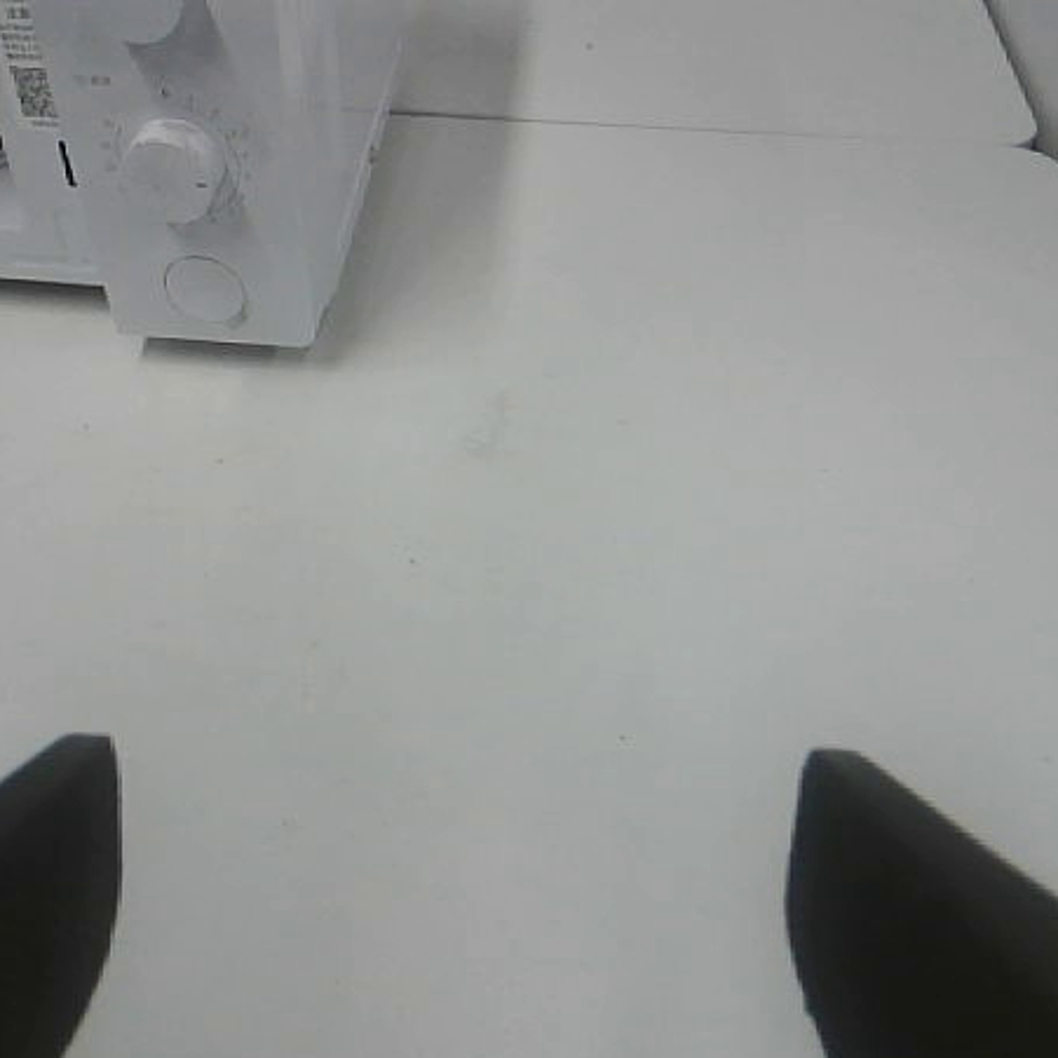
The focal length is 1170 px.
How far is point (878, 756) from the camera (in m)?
0.402
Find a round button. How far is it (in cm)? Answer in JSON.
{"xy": [202, 287], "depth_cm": 51.1}
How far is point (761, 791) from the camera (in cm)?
39.2
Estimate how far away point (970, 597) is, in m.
0.450
